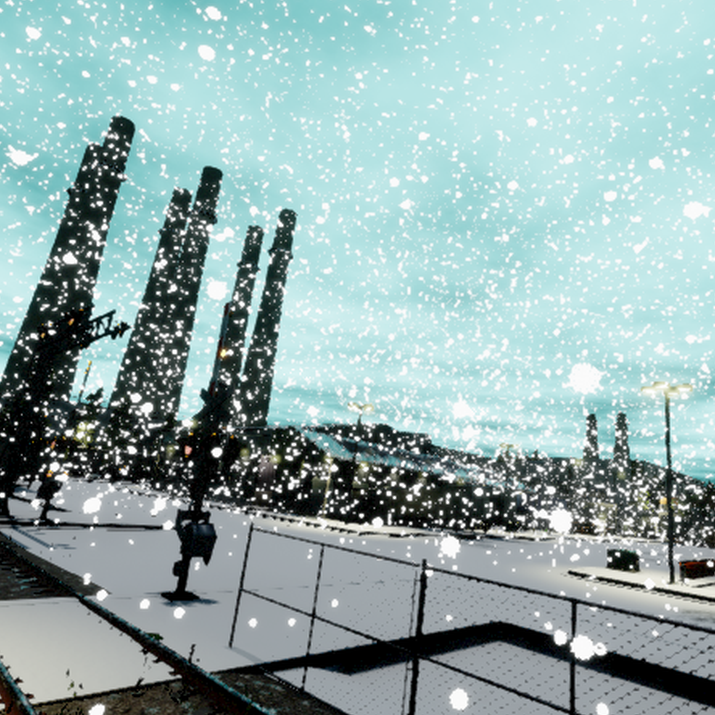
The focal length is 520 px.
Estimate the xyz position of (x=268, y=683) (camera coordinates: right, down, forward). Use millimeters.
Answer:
(-1289, 4976, 8035)

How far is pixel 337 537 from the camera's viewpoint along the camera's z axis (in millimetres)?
34402

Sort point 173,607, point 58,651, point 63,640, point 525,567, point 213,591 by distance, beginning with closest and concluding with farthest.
1. point 58,651
2. point 63,640
3. point 173,607
4. point 213,591
5. point 525,567

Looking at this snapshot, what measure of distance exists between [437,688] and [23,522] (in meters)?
22.1

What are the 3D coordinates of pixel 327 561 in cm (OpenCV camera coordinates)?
(-113, 898, 2280)

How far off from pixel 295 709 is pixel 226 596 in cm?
662

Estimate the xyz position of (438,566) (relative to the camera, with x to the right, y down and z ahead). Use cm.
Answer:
(408, 1018, 2464)

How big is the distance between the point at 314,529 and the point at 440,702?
32.1m

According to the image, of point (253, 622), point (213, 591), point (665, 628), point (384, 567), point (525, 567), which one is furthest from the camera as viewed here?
point (525, 567)

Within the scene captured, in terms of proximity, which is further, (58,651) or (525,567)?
(525,567)

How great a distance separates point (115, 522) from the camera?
27584 millimetres

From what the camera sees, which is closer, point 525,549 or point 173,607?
point 173,607

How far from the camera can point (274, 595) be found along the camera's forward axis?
13773mm

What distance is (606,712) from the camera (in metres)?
4.19

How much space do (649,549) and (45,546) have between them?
5958 cm

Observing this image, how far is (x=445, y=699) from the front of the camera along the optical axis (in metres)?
8.44

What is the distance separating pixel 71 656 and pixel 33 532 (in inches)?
702

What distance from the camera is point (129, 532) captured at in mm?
26447

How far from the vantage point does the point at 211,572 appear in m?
17.7

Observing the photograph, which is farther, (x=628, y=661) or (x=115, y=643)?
(x=628, y=661)

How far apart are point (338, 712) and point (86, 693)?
3.23m

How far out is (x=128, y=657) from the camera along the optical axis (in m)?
8.38

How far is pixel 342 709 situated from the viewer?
7.37 meters
